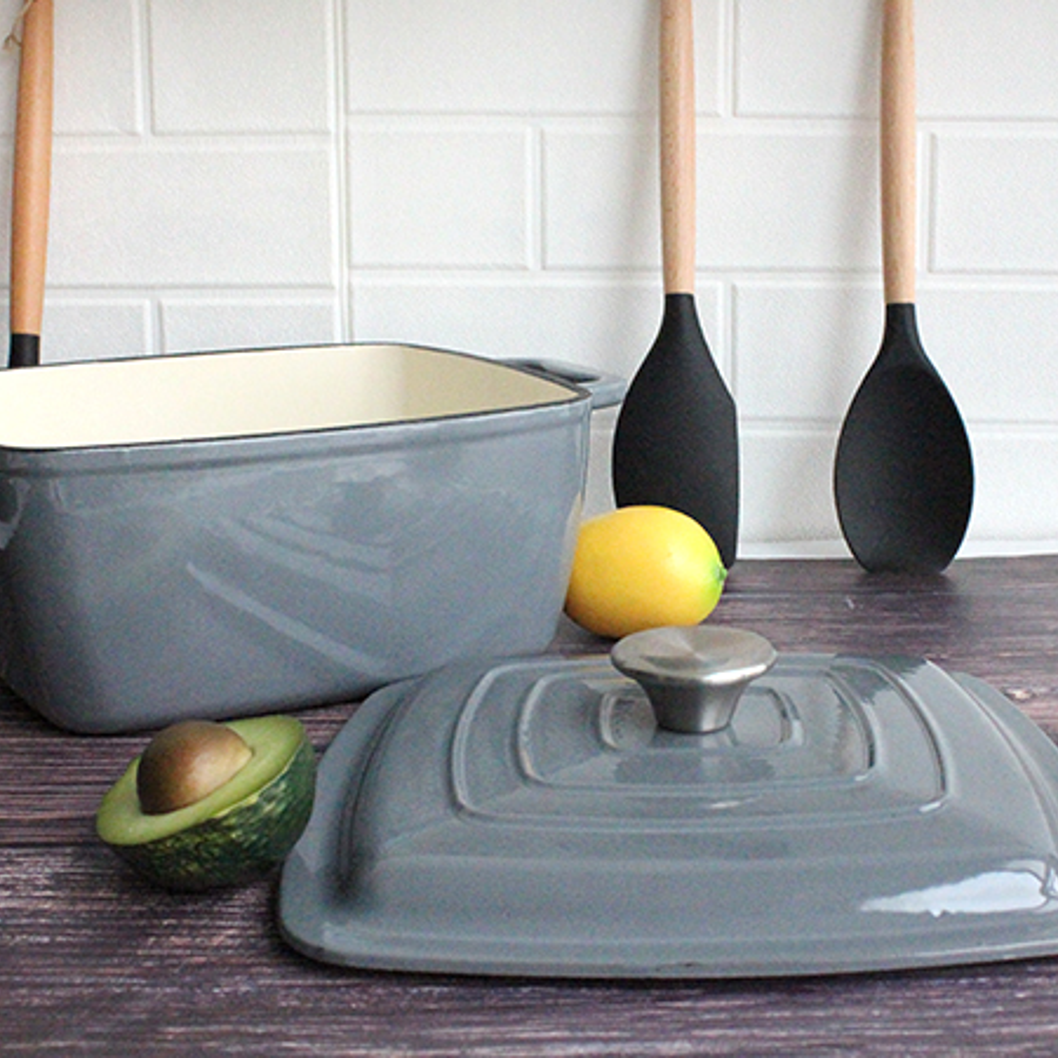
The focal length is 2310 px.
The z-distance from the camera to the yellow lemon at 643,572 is 40.6 inches.
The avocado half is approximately 2.6 inches in width.
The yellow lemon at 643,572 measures 2.1 inches across.
